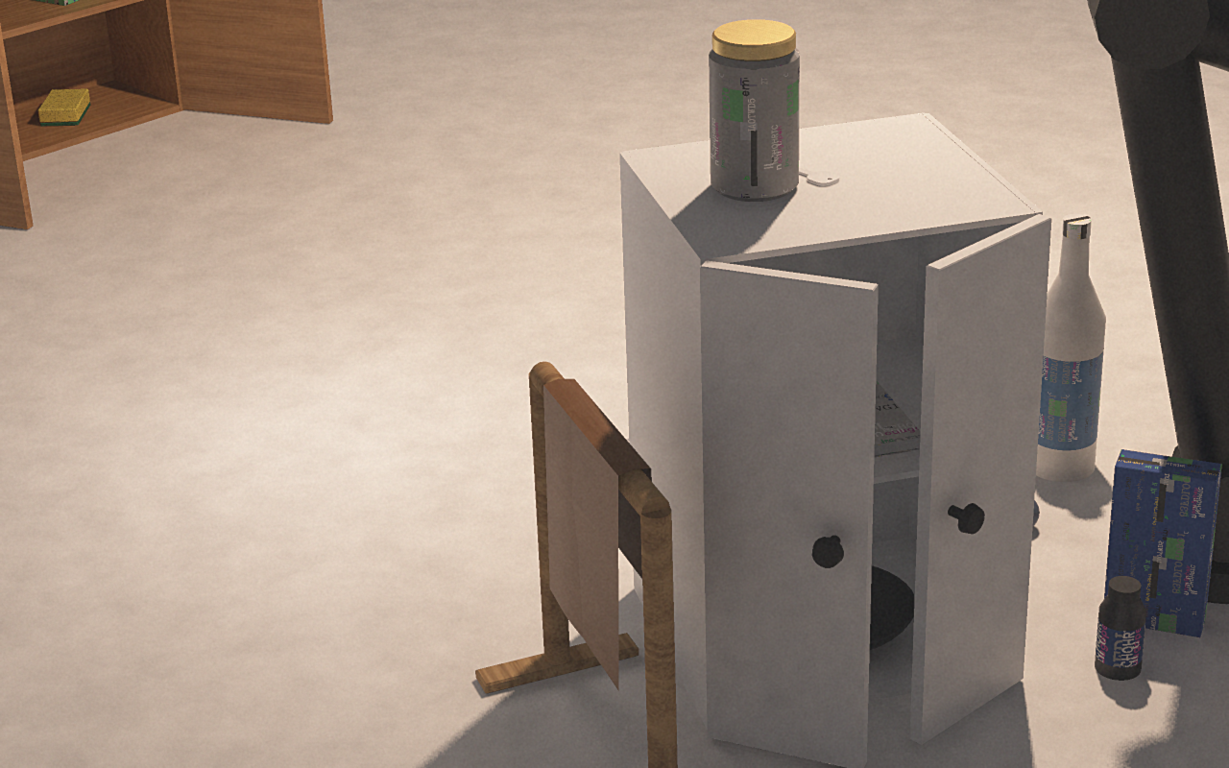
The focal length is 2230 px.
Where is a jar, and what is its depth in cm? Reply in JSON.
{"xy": [754, 109], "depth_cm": 193.5}
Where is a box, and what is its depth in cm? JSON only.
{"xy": [1165, 536], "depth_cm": 216.8}
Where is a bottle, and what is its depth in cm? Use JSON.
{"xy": [1071, 363], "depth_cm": 241.8}
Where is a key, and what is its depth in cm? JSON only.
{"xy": [820, 177], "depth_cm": 201.9}
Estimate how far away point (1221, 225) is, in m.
2.122
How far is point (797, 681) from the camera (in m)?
2.010
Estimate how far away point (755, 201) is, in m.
1.979
